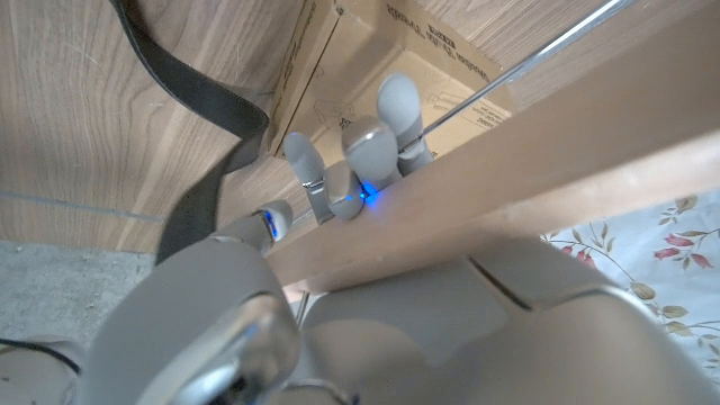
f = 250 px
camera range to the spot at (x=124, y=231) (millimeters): 506
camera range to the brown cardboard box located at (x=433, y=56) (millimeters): 184
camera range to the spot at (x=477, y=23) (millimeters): 223
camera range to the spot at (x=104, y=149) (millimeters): 306
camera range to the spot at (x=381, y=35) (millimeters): 156
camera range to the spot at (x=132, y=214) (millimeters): 449
